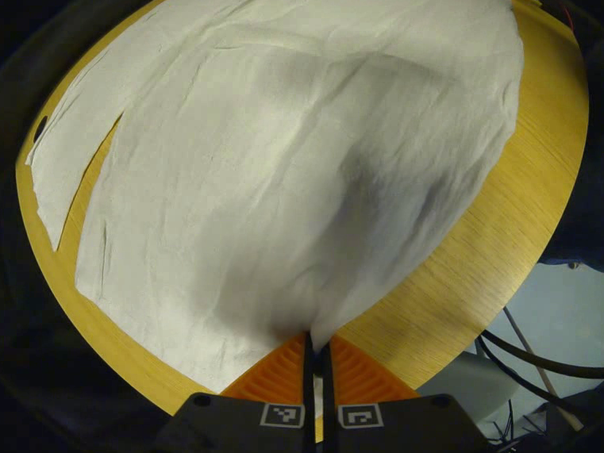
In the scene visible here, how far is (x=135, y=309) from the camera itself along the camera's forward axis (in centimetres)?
15.0

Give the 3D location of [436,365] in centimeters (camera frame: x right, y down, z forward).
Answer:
(7.4, 8.9, 10.9)

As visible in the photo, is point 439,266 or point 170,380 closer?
point 439,266

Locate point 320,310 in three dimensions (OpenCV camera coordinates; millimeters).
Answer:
(9, 48, 121)

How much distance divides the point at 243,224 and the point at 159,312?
9.7cm

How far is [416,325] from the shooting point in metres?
0.110

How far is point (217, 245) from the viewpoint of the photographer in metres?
0.131

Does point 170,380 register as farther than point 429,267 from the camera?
Yes

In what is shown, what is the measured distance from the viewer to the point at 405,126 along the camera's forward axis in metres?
0.106

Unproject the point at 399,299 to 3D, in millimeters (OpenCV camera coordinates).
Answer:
(47, 40, 112)

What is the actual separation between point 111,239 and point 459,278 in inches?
8.80

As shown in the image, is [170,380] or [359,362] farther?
[170,380]

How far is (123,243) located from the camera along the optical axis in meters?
0.146

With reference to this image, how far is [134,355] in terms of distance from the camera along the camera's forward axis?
6.20 inches

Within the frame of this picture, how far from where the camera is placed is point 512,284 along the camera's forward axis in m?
0.098

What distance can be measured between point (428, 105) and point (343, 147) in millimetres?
53

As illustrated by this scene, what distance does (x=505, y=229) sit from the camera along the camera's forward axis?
98 mm

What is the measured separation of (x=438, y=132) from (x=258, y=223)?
103 millimetres

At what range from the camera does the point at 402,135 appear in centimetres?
10.7

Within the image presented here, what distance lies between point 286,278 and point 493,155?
12.8 cm

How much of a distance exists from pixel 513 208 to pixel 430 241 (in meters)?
0.052
